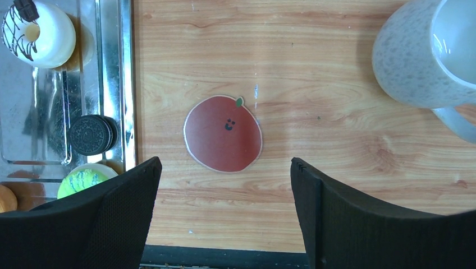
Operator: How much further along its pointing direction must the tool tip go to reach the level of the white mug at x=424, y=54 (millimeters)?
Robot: The white mug at x=424, y=54 is 68 millimeters ahead.
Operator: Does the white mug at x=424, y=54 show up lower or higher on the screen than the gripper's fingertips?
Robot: In the photo, the white mug at x=424, y=54 appears higher than the gripper's fingertips.
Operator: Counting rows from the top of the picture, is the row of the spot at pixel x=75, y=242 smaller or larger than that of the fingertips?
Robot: The row number is larger for the spot at pixel x=75, y=242.
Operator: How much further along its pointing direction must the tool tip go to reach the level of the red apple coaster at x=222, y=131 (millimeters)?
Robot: The red apple coaster at x=222, y=131 is 91 millimeters ahead.
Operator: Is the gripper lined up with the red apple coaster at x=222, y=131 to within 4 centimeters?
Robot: no
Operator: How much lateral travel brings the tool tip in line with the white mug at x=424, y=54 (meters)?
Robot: That's 0.137 meters right.
